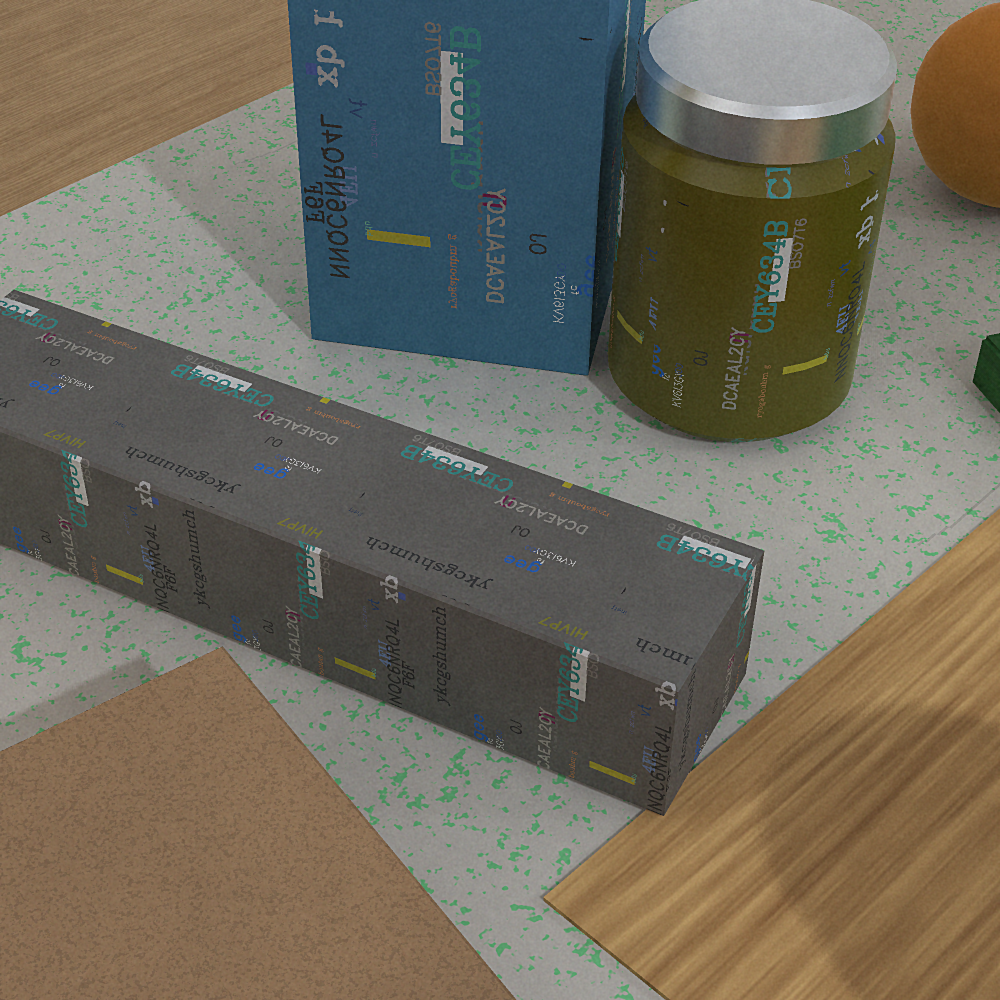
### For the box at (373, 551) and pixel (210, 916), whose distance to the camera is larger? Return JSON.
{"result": "box at (373, 551)"}

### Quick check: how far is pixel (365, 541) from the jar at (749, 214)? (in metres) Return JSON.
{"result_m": 0.115}

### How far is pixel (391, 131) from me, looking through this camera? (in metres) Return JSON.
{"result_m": 0.424}

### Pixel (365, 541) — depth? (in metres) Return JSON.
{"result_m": 0.355}

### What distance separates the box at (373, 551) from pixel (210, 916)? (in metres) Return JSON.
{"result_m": 0.088}

